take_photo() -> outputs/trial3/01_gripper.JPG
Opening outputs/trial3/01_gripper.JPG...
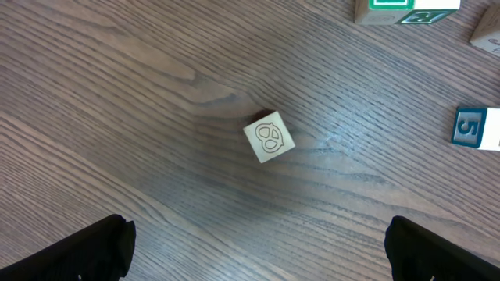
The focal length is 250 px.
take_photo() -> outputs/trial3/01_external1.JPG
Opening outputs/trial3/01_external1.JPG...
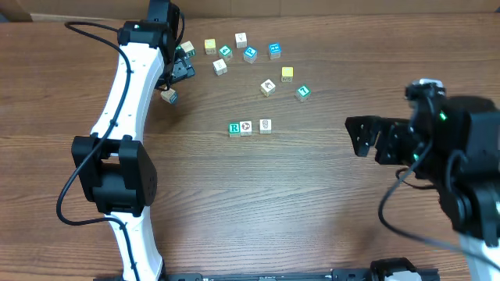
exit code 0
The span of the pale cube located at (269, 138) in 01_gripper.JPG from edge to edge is 29mm.
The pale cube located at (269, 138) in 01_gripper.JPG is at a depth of 189mm.
